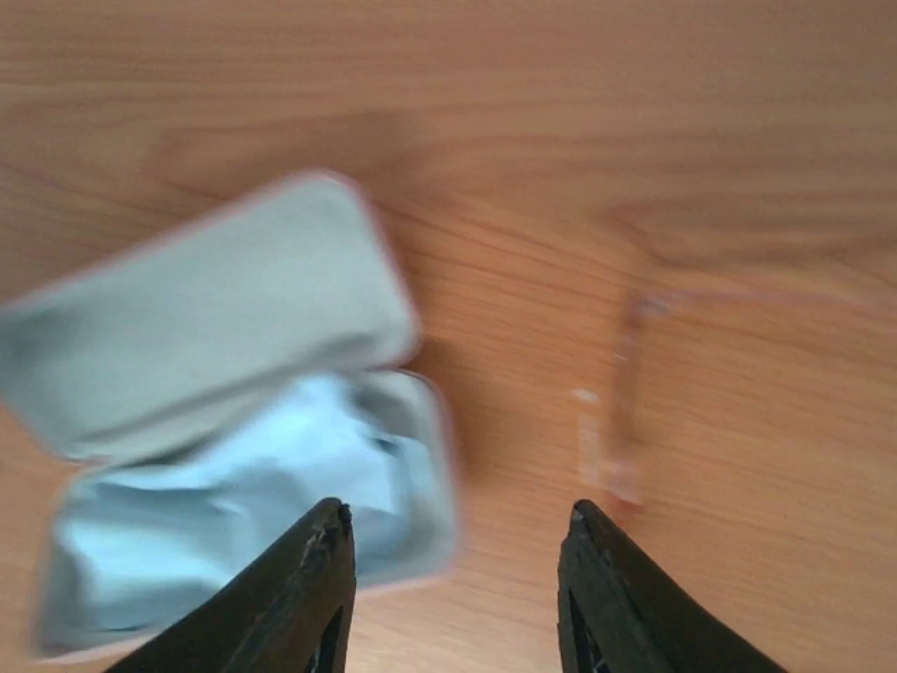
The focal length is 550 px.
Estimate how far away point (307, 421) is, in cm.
19.3
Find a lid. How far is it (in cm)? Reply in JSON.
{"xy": [132, 361], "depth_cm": 21.2}
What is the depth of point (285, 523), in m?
0.18
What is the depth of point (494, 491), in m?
0.20
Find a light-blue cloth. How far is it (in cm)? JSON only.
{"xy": [154, 536], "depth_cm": 19.2}
